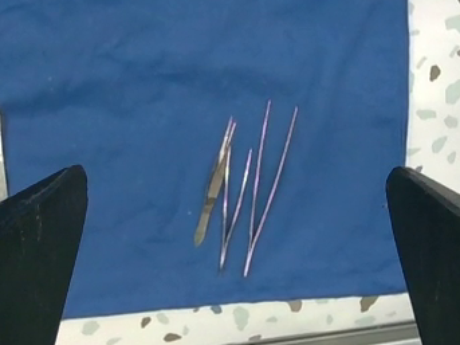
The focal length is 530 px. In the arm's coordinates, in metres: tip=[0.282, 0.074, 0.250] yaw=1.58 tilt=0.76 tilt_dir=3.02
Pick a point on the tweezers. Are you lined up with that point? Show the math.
Tweezers: at (217, 179)
Spot straight below the gripper: (203, 102)
Error right in the image ≈ 0.010 m
Error up in the image ≈ -0.057 m
Image right, in the arm's axes = (cos(yaw), sin(yaw)) = (cos(1.58), sin(1.58)) = (-0.009, 1.000)
Image up, in the arm's axes = (-sin(yaw), cos(yaw)) = (-1.000, -0.009)
Move = error right × image right + error up × image up = 0.010 × (-0.009, 1.000) + (-0.057) × (-1.000, -0.009) = (0.057, 0.011) m
Target = tip + move = (0.282, 0.074) + (0.057, 0.011) = (0.339, 0.085) m
Distance to move = √(0.057² + 0.011²) = 0.058 m
Lined up (within 0.02 m)? 0.058 ≥ 0.02, so no
